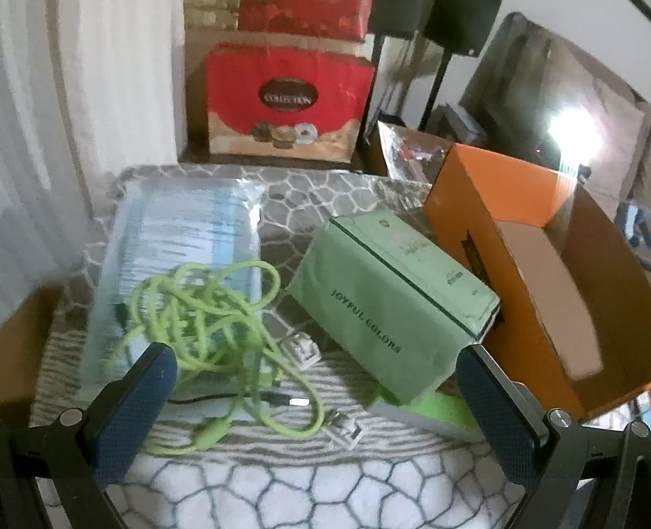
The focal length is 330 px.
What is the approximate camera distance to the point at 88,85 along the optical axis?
0.254 m

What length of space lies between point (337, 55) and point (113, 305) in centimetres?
60.8

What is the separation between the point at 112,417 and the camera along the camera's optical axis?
0.208 feet

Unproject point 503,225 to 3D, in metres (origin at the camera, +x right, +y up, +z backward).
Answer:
(0.239, 0.050, -0.401)

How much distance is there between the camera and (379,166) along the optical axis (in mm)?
706

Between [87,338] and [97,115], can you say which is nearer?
[87,338]

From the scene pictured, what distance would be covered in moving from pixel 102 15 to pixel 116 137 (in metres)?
0.184

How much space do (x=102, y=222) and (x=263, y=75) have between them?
421mm

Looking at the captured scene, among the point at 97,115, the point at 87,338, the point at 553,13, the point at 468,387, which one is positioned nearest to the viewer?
the point at 468,387

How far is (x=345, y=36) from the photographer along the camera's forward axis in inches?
22.90

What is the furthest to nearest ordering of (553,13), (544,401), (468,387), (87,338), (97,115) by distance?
(553,13) → (97,115) → (87,338) → (544,401) → (468,387)

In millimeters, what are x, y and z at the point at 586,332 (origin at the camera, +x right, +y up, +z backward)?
(315, -85, -306)

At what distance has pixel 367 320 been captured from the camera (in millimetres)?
207

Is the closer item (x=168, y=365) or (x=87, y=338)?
(x=168, y=365)

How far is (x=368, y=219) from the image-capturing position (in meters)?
0.233

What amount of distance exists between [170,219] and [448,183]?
273mm

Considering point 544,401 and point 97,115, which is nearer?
point 544,401

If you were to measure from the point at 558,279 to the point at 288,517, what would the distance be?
1.311 feet

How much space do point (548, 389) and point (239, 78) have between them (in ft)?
2.125

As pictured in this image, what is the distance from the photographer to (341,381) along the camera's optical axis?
23.8 centimetres

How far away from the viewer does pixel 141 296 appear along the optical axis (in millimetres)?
220

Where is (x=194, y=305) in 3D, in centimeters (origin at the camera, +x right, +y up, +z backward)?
(-8.5, -2.7, -20.4)

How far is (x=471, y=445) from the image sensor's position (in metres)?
0.214
